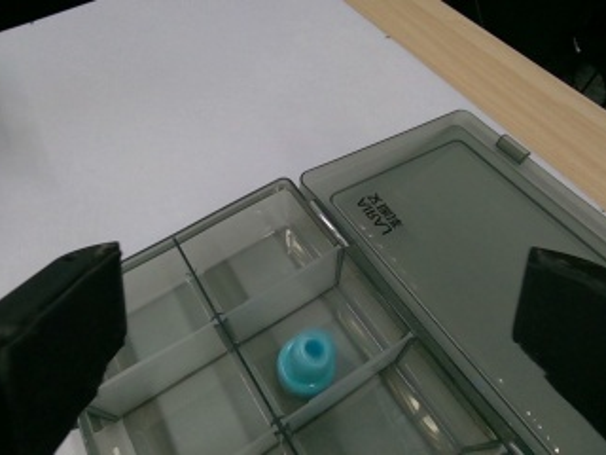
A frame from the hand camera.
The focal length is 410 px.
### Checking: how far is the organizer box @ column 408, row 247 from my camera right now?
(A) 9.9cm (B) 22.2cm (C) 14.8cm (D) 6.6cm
(B)

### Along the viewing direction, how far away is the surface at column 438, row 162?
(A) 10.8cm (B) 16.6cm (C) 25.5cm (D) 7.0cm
(C)

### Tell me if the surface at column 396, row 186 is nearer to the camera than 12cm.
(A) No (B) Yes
(A)

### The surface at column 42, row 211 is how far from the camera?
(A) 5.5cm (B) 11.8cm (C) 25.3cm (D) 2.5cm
(C)

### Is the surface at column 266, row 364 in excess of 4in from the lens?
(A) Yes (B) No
(A)

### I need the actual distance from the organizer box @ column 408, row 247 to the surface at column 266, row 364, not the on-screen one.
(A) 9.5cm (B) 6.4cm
(A)

